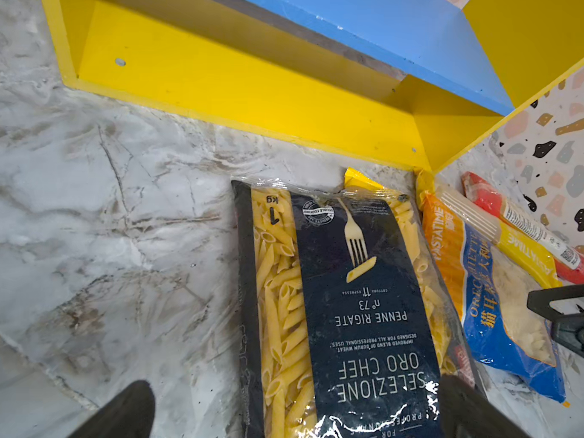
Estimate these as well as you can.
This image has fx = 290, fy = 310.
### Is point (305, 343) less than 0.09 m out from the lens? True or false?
False

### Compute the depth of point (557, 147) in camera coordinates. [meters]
About 0.640 m.

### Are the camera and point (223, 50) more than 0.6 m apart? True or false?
False

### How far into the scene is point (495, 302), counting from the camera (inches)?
Roughly 13.5 in from the viewpoint.

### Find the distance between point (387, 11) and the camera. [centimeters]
Somewhere near 32.6 cm.

